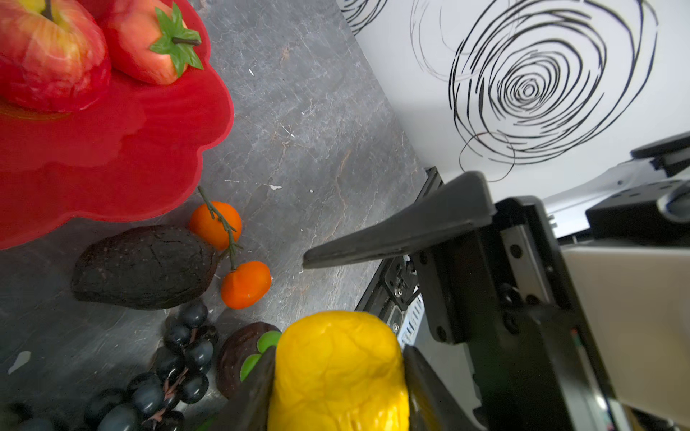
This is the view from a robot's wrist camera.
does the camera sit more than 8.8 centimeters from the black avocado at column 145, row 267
Yes.
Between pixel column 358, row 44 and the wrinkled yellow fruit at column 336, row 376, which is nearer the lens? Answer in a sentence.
Between the wrinkled yellow fruit at column 336, row 376 and pixel column 358, row 44, the one that comes first in depth is the wrinkled yellow fruit at column 336, row 376.
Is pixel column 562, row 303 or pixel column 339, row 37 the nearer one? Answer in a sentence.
Of pixel column 339, row 37 and pixel column 562, row 303, the one nearer the lens is pixel column 562, row 303.
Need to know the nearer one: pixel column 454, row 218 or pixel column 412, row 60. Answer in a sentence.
Of pixel column 454, row 218 and pixel column 412, row 60, nearest the camera position is pixel column 454, row 218.
